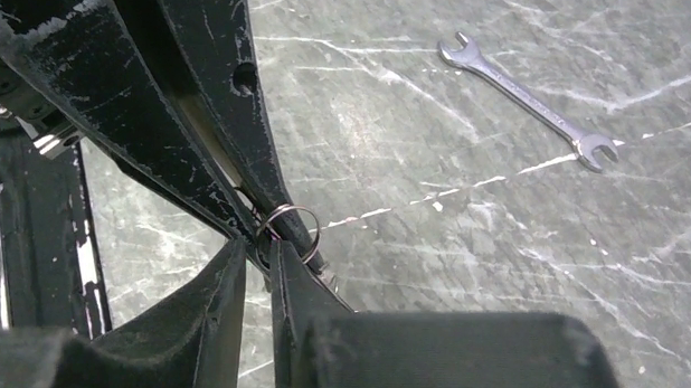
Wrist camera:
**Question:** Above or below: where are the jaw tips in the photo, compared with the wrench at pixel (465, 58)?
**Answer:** below

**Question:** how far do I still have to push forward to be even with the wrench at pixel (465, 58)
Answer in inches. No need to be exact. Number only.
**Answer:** 11

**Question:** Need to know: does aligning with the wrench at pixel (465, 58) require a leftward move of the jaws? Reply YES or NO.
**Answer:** NO

